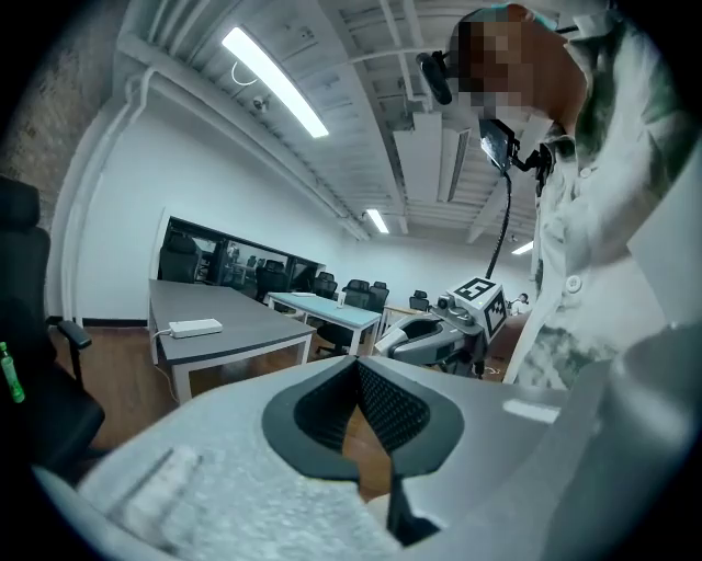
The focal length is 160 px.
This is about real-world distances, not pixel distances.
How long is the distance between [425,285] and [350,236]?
85.91 inches

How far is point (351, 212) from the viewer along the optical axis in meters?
3.44

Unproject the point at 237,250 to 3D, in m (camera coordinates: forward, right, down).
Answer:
(2.028, -1.580, -0.378)

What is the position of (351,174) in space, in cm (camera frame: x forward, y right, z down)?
(223.7, 0.7, -153.5)

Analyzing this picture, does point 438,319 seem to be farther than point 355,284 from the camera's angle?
No

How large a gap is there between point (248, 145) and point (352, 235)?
3115 millimetres

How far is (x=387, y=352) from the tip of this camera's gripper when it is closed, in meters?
0.08

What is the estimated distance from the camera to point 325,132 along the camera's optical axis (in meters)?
1.06

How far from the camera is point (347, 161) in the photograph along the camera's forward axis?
1.96 m

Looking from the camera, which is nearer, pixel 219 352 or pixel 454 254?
pixel 219 352

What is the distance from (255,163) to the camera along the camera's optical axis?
1774 mm

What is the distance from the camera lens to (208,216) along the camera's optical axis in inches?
58.68

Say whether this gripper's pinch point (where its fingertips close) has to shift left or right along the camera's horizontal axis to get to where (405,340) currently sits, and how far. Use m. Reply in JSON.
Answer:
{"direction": "right", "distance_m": 0.058}

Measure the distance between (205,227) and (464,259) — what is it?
14.488ft

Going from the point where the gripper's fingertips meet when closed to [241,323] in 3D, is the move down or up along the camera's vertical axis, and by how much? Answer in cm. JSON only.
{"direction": "down", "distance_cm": 17.5}

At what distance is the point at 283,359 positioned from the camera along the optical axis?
164.1 cm

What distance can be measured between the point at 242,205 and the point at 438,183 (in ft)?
8.00

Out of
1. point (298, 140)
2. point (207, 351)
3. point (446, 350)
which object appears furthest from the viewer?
point (298, 140)

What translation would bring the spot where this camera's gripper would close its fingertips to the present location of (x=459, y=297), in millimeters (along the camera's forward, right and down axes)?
(98, 144, -25)

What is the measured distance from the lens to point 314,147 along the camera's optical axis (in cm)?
174.8

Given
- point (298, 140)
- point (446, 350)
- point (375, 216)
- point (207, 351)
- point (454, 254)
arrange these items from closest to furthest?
point (446, 350), point (207, 351), point (298, 140), point (375, 216), point (454, 254)

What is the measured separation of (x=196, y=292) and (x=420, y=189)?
2.53 m

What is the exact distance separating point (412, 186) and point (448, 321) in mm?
2177

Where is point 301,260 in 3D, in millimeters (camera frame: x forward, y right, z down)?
(3234, -1004, -347)

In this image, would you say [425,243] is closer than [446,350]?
No

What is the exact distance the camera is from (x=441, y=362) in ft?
0.60

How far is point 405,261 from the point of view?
3.62 meters
